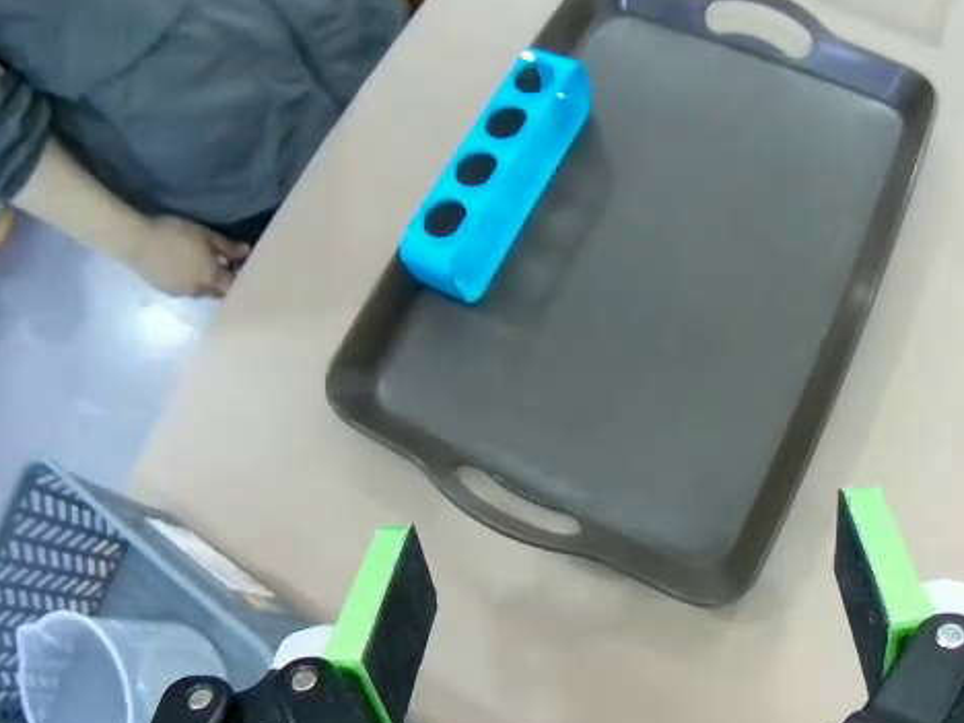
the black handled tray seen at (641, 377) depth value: 17.9 in
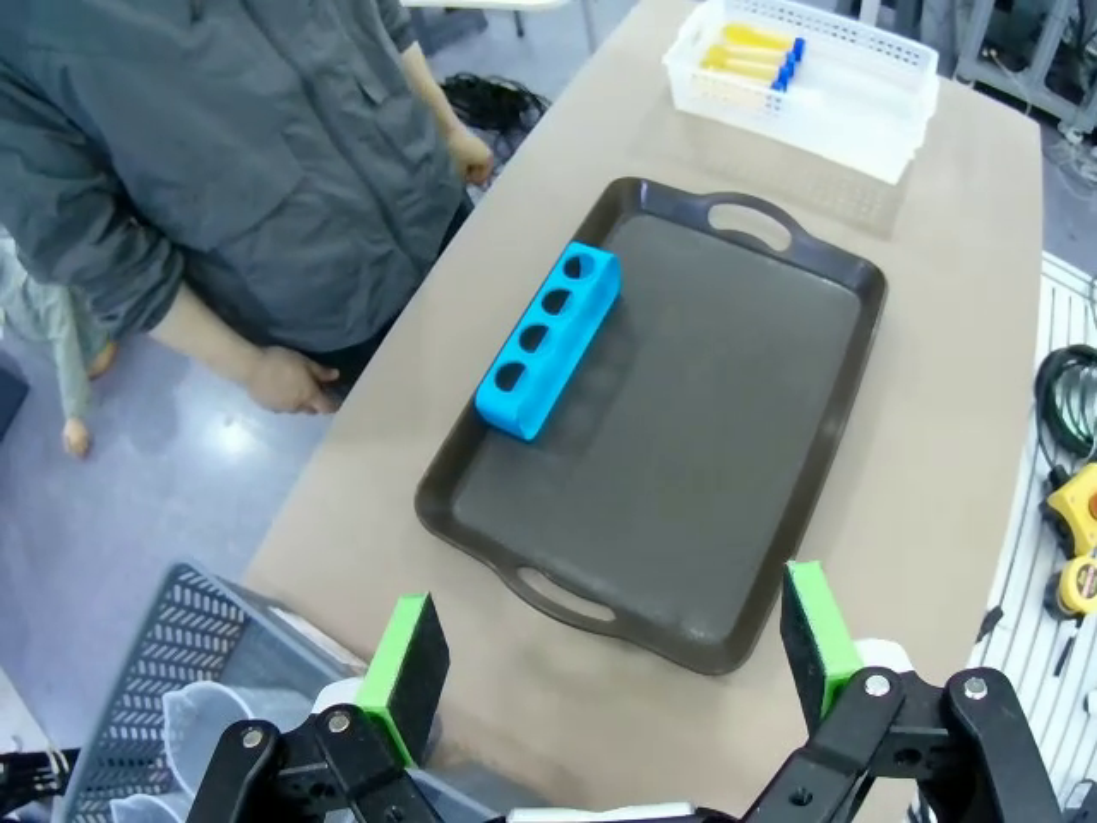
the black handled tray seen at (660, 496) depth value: 19.2 in
